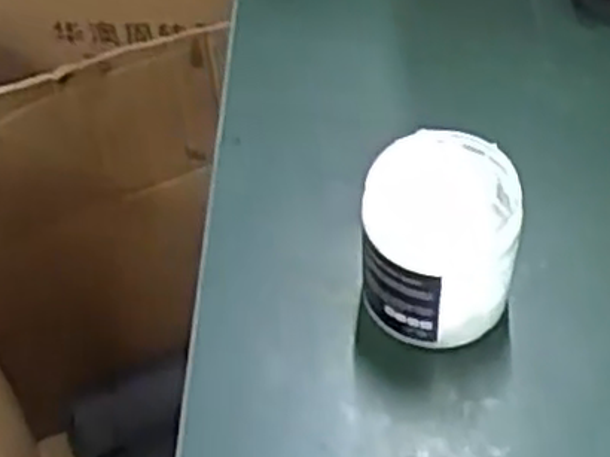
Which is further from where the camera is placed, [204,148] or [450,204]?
[204,148]

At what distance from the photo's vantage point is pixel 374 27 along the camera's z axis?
659mm

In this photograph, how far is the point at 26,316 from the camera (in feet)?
3.967

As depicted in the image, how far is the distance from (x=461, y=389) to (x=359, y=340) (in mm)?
60

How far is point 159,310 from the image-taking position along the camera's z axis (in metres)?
1.226

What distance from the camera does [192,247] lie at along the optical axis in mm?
1174

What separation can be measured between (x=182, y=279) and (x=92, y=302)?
0.105 m

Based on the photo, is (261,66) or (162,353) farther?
(162,353)

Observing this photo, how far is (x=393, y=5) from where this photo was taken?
668mm

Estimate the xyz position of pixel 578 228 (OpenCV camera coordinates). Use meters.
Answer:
(0.153, 0.000, 0.543)

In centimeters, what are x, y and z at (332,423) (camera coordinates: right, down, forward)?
(1.4, 9.0, 46.8)

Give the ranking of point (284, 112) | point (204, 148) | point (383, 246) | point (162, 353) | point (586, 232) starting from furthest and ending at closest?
1. point (162, 353)
2. point (204, 148)
3. point (284, 112)
4. point (586, 232)
5. point (383, 246)

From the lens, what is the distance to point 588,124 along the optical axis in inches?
22.93

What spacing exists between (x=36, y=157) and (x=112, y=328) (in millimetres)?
246

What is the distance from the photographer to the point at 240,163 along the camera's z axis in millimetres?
578

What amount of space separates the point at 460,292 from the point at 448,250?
0.021 m

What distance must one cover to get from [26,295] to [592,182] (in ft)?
2.640

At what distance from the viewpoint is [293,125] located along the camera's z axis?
23.50 inches

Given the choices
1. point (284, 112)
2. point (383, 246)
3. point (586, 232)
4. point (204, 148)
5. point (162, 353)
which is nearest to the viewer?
point (383, 246)

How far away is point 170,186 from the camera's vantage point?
1130 mm

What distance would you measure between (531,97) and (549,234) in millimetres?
111

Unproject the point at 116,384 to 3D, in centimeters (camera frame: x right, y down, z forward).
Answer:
(-22.3, 18.7, 126.0)

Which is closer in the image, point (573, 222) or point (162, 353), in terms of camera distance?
point (573, 222)
